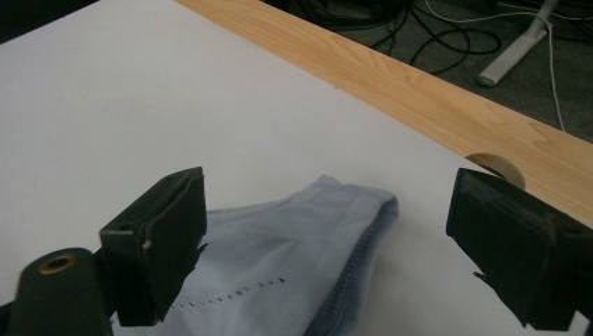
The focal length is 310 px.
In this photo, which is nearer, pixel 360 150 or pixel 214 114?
pixel 360 150

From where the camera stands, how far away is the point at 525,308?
0.221 feet

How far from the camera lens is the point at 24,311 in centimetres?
4.9

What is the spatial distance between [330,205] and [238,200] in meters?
0.076

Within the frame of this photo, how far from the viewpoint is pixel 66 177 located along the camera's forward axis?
25.9cm

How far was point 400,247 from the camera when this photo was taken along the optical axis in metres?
0.203

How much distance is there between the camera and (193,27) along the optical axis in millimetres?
387

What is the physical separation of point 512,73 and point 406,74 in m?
1.198

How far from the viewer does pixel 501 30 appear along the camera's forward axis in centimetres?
139.4

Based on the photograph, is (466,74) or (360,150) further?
(466,74)

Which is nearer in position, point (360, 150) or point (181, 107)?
point (360, 150)

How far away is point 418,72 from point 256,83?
17.8cm

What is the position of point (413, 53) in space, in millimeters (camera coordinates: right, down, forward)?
(518, -502, 1339)

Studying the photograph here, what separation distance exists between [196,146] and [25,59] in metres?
0.294

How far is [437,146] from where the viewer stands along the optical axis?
0.249 metres

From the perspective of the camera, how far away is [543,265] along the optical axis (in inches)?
2.51

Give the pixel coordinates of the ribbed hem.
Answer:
[350,231]

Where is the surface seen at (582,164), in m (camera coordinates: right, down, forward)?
(0.237, -0.003, 0.250)
